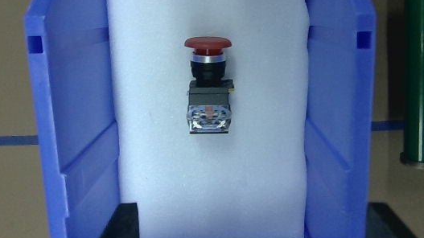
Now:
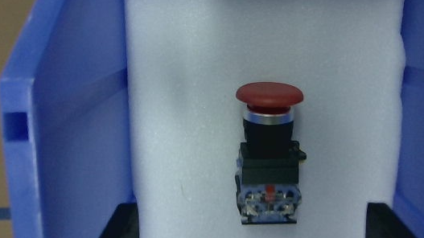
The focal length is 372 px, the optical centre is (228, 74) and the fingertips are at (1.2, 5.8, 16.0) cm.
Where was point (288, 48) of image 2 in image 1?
[224, 12]
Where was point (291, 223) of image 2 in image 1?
[224, 133]
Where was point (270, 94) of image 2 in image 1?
[208, 41]
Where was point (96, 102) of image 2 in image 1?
[85, 43]
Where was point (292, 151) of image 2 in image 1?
[223, 82]
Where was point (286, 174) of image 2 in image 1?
[220, 98]
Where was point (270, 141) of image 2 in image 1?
[208, 75]
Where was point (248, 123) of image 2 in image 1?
[193, 63]
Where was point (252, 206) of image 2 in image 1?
[197, 121]
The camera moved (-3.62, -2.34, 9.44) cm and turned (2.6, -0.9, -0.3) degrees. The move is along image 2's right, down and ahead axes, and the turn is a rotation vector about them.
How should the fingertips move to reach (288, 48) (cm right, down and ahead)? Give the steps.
Same point in image 1: (224, 12)
Lens distortion: small
Without the rotation = (224, 12) rotated by (-2.6, 0.9, 0.3) degrees = (230, 29)
Disparity in x = 230 - 288 = -58 px
Pixels from centre = 230 - 228 = 2 px
Depth = (focal length * move right - pixels from centre * move ahead) / disparity = (372 * (-3.62) - 2 * 9.44) / (-58) = (-1346.64 - 18.88) / (-58) = -1365.52 / (-58) = 23.5 cm
Right of the camera = (x - centre x) * depth / focal length = (288 - 228) * 23.5 / 372 = 3.8 cm
Down from the camera = (y - centre y) * depth / focal length = (48 - 74) * 23.5 / 372 = -1.6 cm
From the fingertips = (right, down, depth) - fingertips = (3.8, -1.6, 23.5) - (1.2, 5.8, 16.0) = (2.6, -7.4, 7.5) cm
If I closed now, would that point be between the fingertips? no
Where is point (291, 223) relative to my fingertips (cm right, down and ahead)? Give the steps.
Same point in image 1: (224, 133)
Lens distortion: small
Without the rotation = (224, 133) rotated by (-2.6, 0.9, 0.3) degrees = (229, 150)
Disparity in y = 150 - 223 = -73 px
Pixels from centre = 150 - 74 = 76 px
Depth = (focal length * move down - pixels from centre * move ahead) / disparity = (372 * (-2.34) - 76 * 9.44) / (-73) = (-870.48 - 717.44) / (-73) = -1587.92 / (-73) = 21.8 cm
Right of the camera = (x - centre x) * depth / focal length = (291 - 228) * 21.8 / 372 = 3.7 cm
Down from the camera = (y - centre y) * depth / focal length = (223 - 74) * 21.8 / 372 = 8.7 cm
From the fingertips = (right, down, depth) - fingertips = (3.7, 8.7, 21.8) - (1.2, 5.8, 16.0) = (2.5, 2.9, 5.8) cm
If I closed now, would that point be between the fingertips? no
